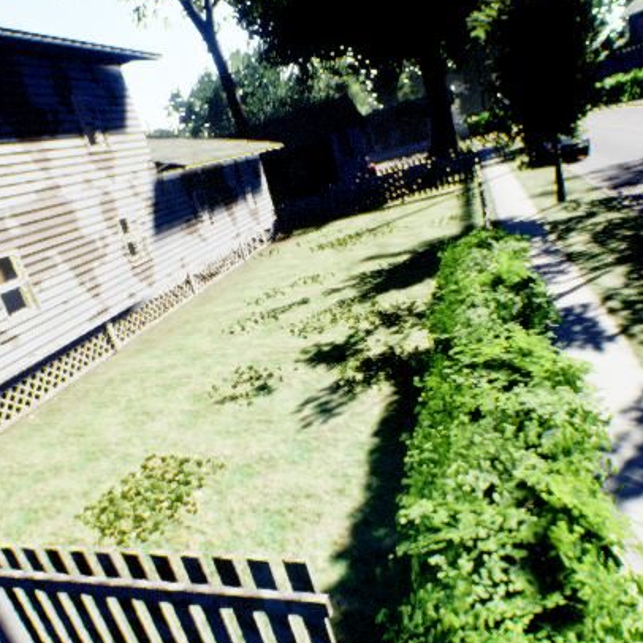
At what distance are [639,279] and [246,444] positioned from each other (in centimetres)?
753

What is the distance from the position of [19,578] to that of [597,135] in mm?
36640

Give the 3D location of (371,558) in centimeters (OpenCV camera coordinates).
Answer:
(46, 231, 495)

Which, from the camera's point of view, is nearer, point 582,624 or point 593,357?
point 582,624

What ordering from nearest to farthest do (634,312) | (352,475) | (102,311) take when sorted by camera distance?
(352,475), (634,312), (102,311)

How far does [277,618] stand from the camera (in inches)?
123

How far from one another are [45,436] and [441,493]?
30.0 ft

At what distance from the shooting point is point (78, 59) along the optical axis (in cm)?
1413

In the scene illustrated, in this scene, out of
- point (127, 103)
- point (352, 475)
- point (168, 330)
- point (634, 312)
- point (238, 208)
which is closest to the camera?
point (352, 475)

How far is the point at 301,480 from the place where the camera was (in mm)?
6385

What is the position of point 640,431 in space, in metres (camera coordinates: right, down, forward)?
(3.35, 1.18, 5.75)

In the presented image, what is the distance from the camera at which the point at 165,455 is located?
7.80 m

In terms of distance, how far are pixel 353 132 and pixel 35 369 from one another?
1288 inches

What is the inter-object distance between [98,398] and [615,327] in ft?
32.8

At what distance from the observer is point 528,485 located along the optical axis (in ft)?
10.3

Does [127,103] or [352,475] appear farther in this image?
[127,103]

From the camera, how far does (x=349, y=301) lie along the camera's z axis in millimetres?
13204

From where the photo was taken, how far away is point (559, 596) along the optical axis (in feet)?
7.55

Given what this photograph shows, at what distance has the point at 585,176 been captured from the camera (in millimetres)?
21075

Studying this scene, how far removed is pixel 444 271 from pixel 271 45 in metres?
42.2

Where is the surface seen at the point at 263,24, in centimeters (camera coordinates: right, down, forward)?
(-434, -2133, 3685)

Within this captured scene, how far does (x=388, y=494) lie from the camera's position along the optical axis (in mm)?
5780

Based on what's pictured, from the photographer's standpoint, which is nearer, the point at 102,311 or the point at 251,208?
the point at 102,311
